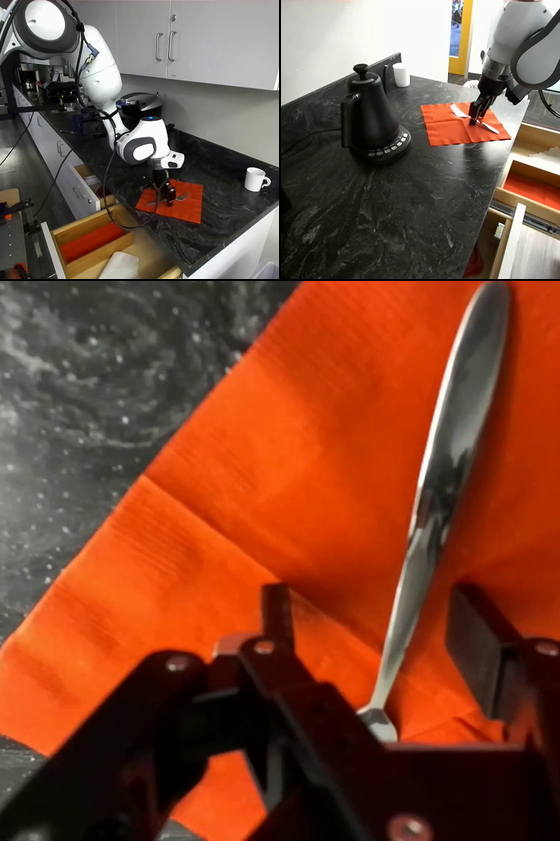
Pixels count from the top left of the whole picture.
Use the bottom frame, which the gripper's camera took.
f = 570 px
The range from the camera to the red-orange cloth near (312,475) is 150 mm.
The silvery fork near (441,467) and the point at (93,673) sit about 129 mm from each other.
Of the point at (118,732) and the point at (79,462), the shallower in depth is the point at (118,732).
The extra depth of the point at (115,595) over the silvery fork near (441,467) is 30 mm.
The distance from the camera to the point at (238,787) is 221 mm.
